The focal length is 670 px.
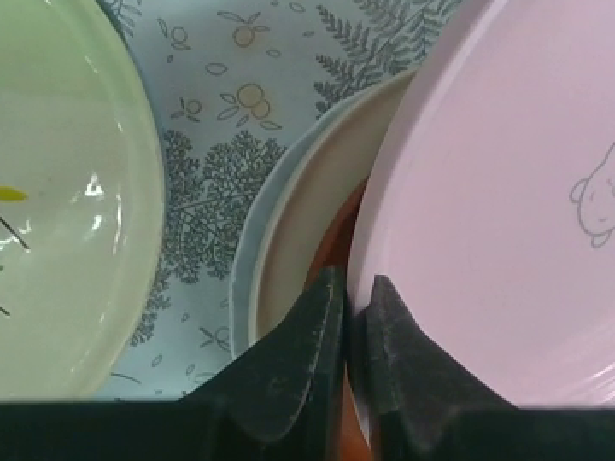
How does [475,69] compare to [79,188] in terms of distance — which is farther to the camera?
[79,188]

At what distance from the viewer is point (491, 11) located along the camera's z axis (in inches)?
4.41

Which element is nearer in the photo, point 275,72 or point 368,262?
point 368,262

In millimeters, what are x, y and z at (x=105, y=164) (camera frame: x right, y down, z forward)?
(-65, -22, 222)

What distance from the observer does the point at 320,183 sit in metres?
0.245

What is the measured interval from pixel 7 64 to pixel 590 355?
20.0 centimetres

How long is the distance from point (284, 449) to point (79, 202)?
17.6 cm

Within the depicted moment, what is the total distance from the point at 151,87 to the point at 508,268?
0.521 ft

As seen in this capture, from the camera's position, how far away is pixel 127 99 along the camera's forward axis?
21.7 centimetres

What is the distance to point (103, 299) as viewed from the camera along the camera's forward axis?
0.234m

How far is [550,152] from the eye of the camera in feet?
0.517

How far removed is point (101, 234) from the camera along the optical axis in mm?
229

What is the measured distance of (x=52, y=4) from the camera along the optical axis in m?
0.201

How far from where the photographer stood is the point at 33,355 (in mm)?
230

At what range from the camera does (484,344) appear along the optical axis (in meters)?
0.179

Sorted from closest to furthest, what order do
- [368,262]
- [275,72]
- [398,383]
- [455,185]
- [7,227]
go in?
[398,383], [368,262], [455,185], [7,227], [275,72]

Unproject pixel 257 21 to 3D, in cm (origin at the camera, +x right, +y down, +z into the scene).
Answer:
(-2.0, -8.6, 27.4)

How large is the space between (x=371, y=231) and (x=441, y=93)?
27mm

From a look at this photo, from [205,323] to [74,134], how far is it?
0.365ft

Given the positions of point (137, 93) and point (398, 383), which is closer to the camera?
point (398, 383)

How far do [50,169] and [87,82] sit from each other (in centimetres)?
3.0

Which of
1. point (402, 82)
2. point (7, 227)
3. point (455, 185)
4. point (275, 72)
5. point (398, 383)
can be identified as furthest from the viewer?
point (275, 72)

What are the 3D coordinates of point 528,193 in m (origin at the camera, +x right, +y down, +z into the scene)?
(0.054, -0.009, 0.161)
